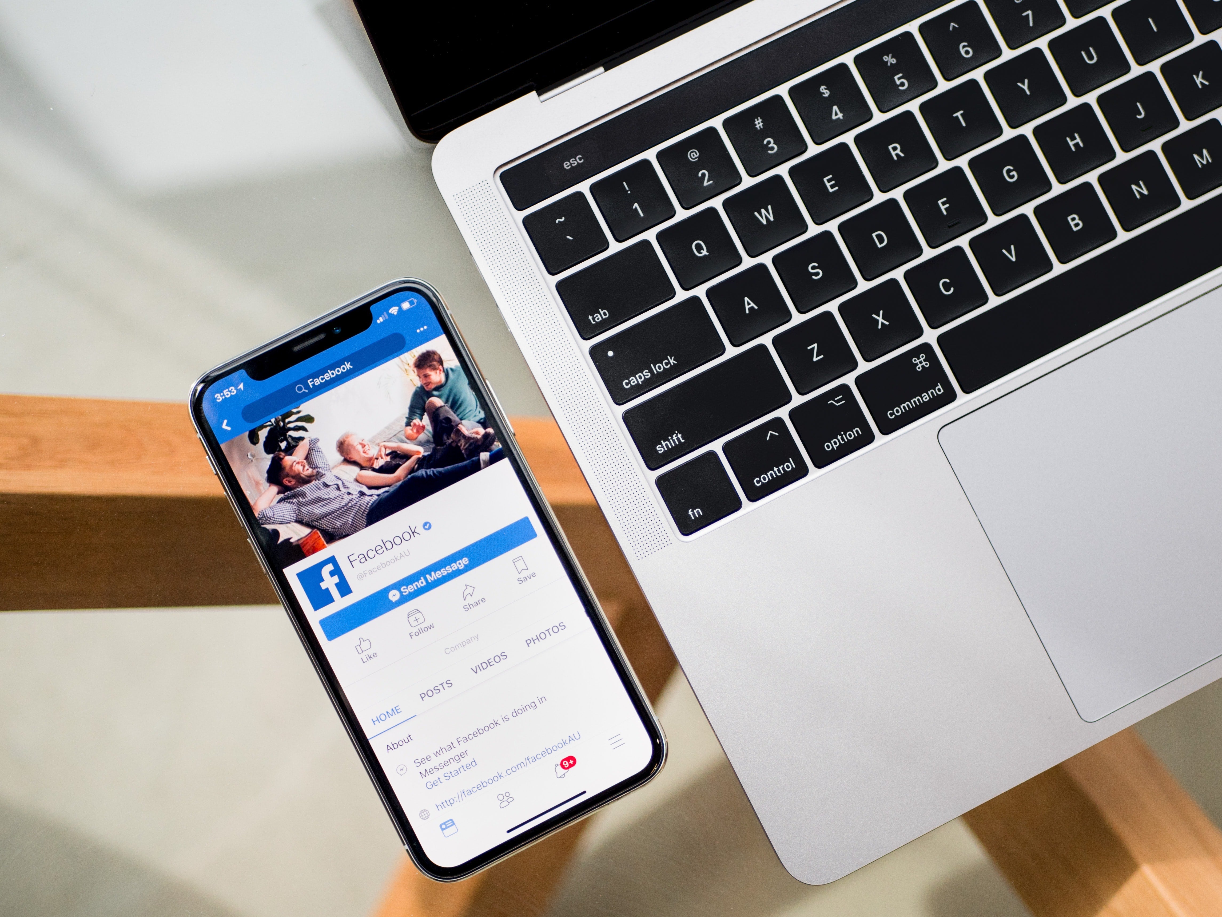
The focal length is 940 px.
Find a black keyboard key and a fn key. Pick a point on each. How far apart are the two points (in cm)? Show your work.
Black keyboard key: at (1106, 288), depth: about 23.7 cm
Fn key: at (699, 494), depth: about 23.0 cm
Difference in the image plane: about 11.6 cm
Depth difference = 23.7 - 23.0 = 0.7 cm
Distance = sqrt(difference in the image plane^2 + depth difference^2) = sqrt(11.6^2 + 0.7^2) = 11.6 cm
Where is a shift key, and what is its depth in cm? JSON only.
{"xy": [707, 407], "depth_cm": 23.1}
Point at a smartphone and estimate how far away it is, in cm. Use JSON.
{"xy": [428, 578], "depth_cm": 25.3}
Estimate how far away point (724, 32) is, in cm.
23.7
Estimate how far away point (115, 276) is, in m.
0.280
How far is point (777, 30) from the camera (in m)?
0.238
